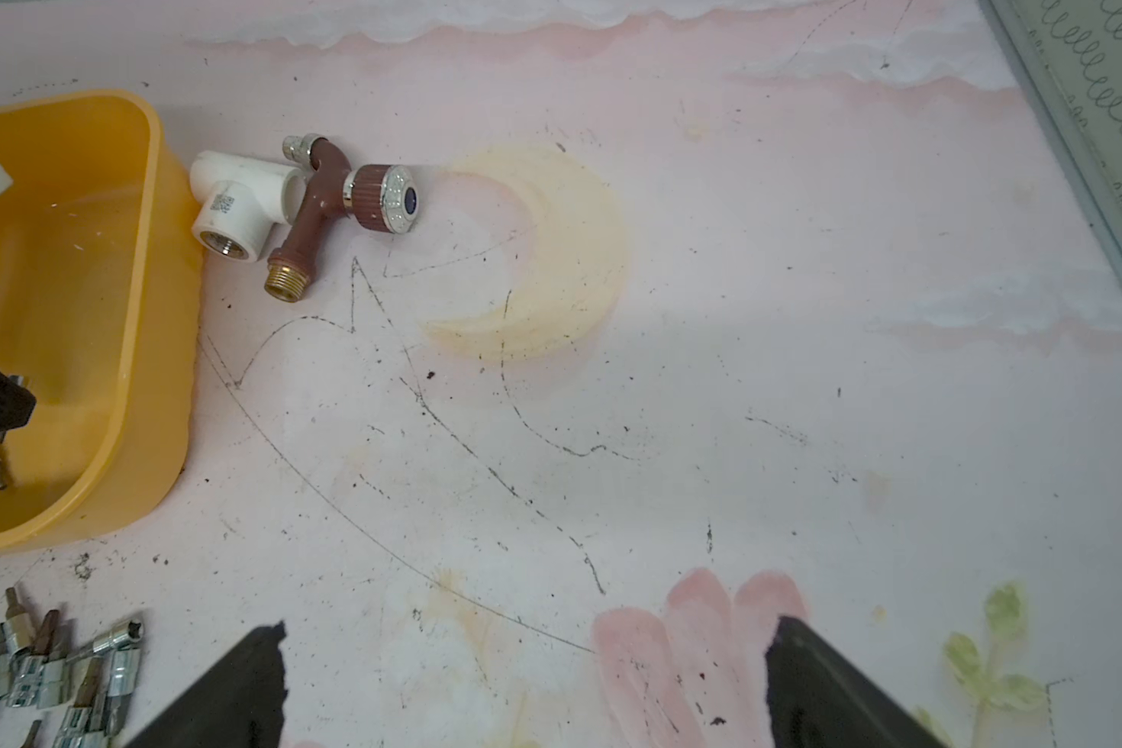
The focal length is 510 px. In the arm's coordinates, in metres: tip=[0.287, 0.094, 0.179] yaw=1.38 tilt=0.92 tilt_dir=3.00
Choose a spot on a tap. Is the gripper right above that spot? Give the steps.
Tap: at (317, 201)
Where the gripper would land: (543, 633)
Offset right in the picture ≈ -0.137 m
Offset up in the picture ≈ 0.221 m
Picture right, in the arm's axes = (cos(yaw), sin(yaw)) = (cos(1.38), sin(1.38)) = (0.190, 0.982)
Picture up, in the arm's axes = (-sin(yaw), cos(yaw)) = (-0.982, 0.190)
Move = offset right × picture right + offset up × picture up = -0.137 × (0.190, 0.982) + 0.221 × (-0.982, 0.190) = (-0.243, -0.093) m
Goal = tip + move = (0.287, 0.094) + (-0.243, -0.093) = (0.044, 0.001) m
Distance to move = √((-0.243)² + (-0.093)²) = 0.260 m
Lined up (within 0.02 m)? 0.260 ≥ 0.02, so no
